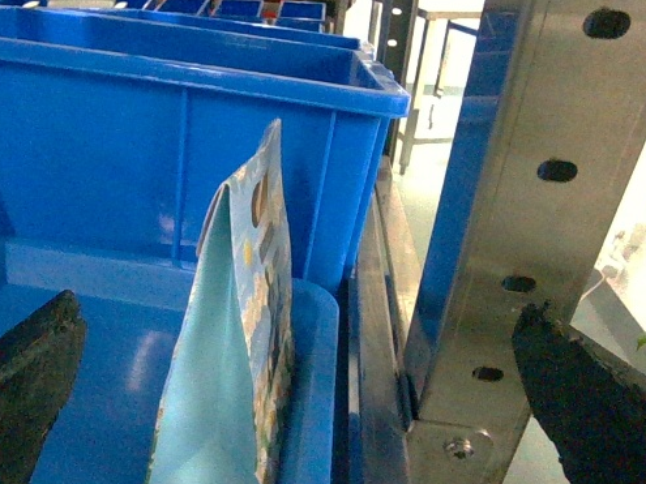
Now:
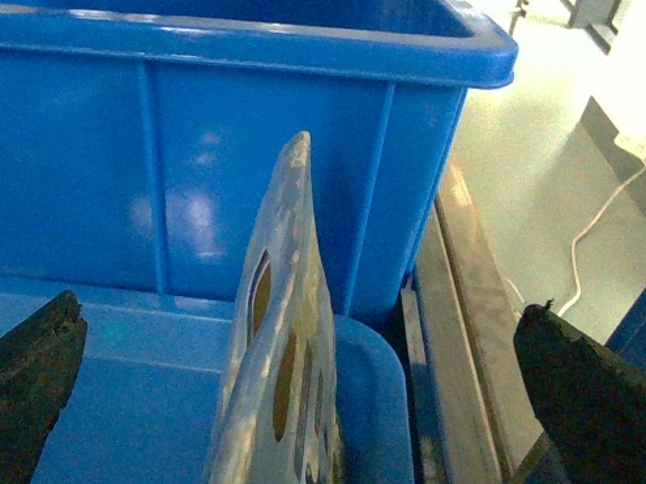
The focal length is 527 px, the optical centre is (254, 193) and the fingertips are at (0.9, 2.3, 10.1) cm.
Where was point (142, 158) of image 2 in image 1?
[175, 158]
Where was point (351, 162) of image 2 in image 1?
[310, 163]
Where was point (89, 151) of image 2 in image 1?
[139, 151]
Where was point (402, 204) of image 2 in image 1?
[344, 195]
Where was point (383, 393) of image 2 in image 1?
[322, 319]
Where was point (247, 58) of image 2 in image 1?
[249, 90]
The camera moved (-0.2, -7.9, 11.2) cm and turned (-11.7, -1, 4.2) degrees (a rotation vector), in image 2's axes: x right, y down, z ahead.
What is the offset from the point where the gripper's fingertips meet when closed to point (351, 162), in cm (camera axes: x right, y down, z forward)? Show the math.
In image 1: (310, 163)
Lens distortion: small
With the camera's turn undone = (310, 163) rotated by (11.7, 1, -4.2) degrees = (315, 48)
Shift in y = 48 − 162 = -114 px
Pixels from centre = 48 − 193 = -145 px
Depth = (focal length × move down − pixels from centre × move ahead) / shift = (527 × (-7.9) − (-145) × 11.2) / (-114) = (-4163.3 − (-1624)) / (-114) = -2539.3 / (-114) = 22.3 cm
Right of the camera = (x − centre x) × depth / focal length = (351 − 254) × 22.3 / 527 = 4.1 cm
Down from the camera = (y − centre y) × depth / focal length = (162 − 193) × 22.3 / 527 = -1.3 cm
From the fingertips = (right, down, depth) − fingertips = (4.1, -1.3, 22.3) − (0.9, 2.3, 10.1) = (3.2, -3.6, 12.2) cm
Would the fingertips close on that exact spot? no
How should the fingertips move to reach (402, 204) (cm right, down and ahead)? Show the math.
In image 1: (344, 195)
Lens distortion: small
With the camera's turn undone = (344, 195) rotated by (11.7, 1, -4.2) degrees = (351, 79)
Shift in y = 79 − 204 = -125 px
Pixels from centre = 79 − 193 = -114 px
Depth = (focal length × move down − pixels from centre × move ahead) / shift = (527 × (-7.9) − (-114) × 11.2) / (-125) = (-4163.3 − (-1276.8)) / (-125) = -2886.5 / (-125) = 23.1 cm
Right of the camera = (x − centre x) × depth / focal length = (402 − 254) × 23.1 / 527 = 6.5 cm
Down from the camera = (y − centre y) × depth / focal length = (204 − 193) × 23.1 / 527 = 0.5 cm
From the fingertips = (right, down, depth) − fingertips = (6.5, 0.5, 23.1) − (0.9, 2.3, 10.1) = (5.6, -1.8, 13.0) cm
Would the fingertips close on that exact spot? no
